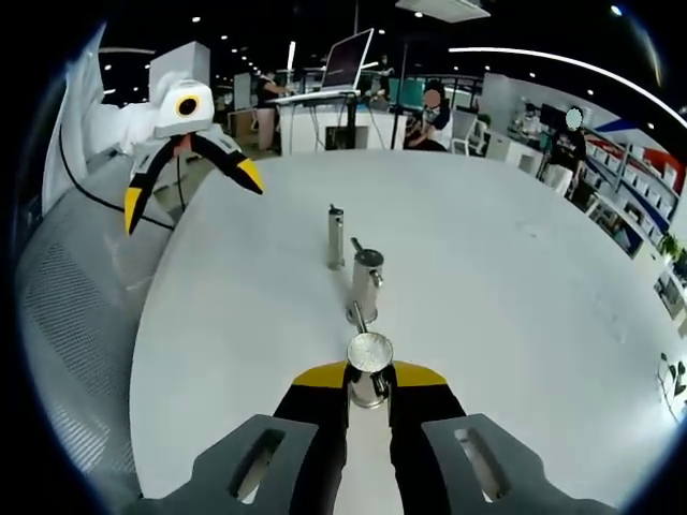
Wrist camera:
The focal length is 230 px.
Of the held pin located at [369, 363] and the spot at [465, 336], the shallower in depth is the held pin located at [369, 363].
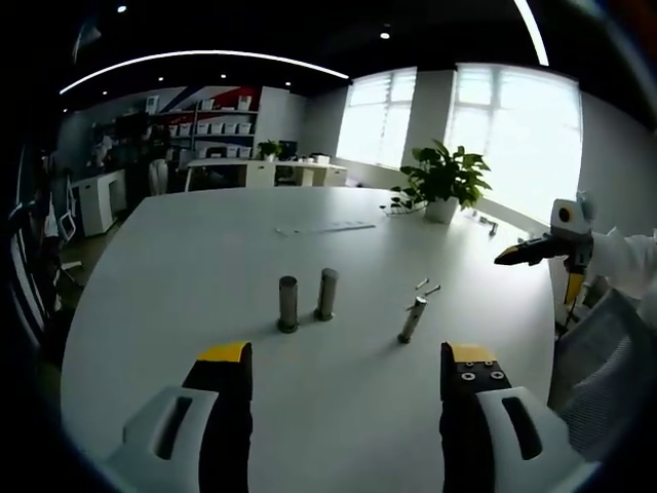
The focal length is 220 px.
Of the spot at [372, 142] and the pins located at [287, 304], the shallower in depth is the pins located at [287, 304].
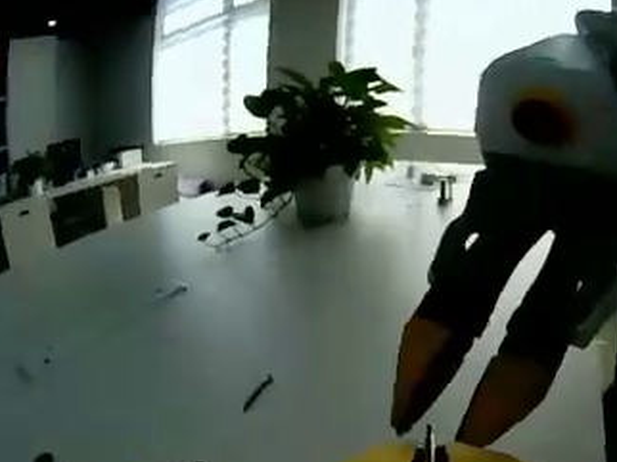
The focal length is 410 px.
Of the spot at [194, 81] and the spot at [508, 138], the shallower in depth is the spot at [508, 138].
